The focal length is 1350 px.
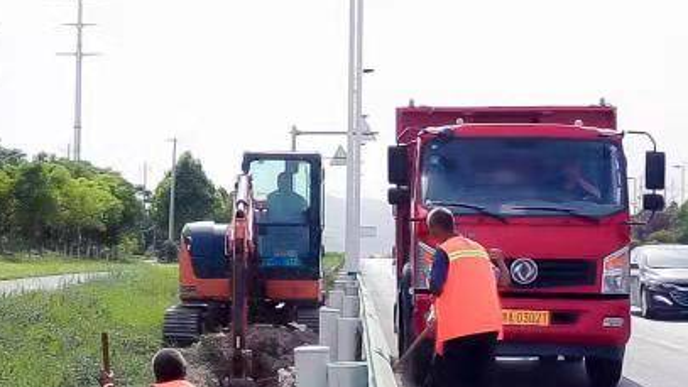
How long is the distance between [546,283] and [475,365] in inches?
124

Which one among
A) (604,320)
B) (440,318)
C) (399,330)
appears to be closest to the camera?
(440,318)

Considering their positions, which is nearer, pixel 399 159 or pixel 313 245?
pixel 399 159

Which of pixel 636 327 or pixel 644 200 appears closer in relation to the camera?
pixel 644 200

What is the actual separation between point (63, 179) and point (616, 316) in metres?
67.4

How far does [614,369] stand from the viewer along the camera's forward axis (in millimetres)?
14257

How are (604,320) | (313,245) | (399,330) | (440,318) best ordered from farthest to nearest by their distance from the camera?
(313,245), (399,330), (604,320), (440,318)

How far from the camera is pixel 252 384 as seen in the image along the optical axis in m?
18.9

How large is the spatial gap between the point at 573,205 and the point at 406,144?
8.45 feet

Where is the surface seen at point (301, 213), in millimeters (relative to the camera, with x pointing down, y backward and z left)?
(339, -22558, 709)

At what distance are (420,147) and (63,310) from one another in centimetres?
1291

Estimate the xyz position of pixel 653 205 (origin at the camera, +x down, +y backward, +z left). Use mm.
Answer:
(117, -14094, -3174)

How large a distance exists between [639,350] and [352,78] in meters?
13.2

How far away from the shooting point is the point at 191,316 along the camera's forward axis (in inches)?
863

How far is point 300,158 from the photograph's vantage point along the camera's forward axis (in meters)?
22.4

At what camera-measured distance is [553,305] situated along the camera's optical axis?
13.2 metres

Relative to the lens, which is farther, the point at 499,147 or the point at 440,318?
the point at 499,147

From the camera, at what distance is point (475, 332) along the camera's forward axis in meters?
10.2

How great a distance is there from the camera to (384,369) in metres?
7.41

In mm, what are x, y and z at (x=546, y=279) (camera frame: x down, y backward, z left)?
(836, -13299, -1968)

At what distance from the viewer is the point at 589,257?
1327 cm

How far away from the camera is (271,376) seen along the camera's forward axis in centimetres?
2098

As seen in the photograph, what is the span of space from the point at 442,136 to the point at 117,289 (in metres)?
21.2
